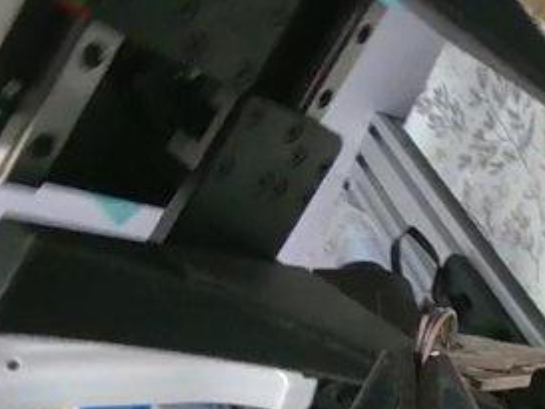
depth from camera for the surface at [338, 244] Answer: 807 mm
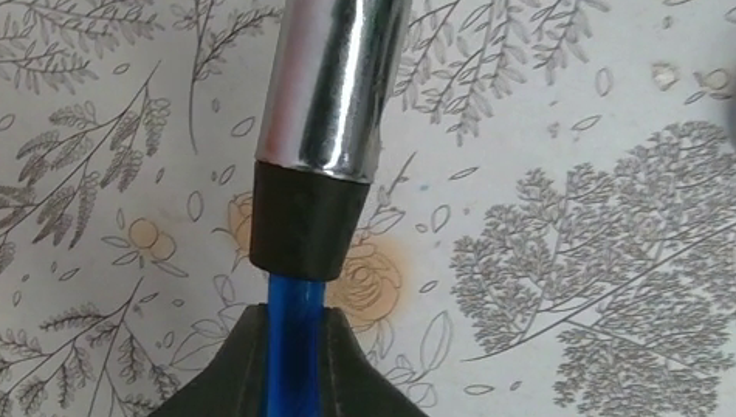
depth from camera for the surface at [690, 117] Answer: 195 mm
